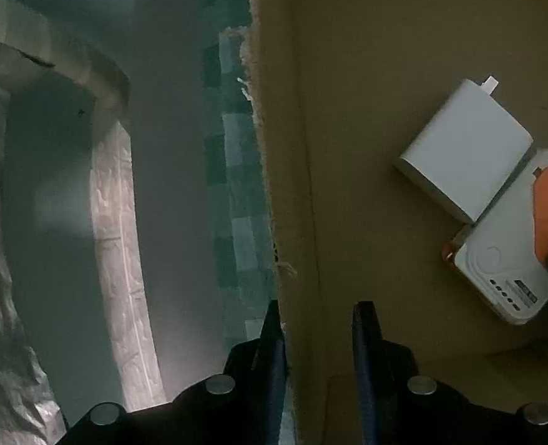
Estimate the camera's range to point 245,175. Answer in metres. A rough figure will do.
0.22m from the camera.
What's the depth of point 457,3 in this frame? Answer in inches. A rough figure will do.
Estimated at 8in.
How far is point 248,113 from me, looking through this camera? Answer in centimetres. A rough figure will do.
Point 248,113 sits about 22cm away.
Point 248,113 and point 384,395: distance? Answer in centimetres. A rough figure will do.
Best guess: 18cm.
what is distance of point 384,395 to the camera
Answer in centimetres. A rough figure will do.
Somewhere near 7cm.
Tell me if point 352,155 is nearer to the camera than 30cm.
yes
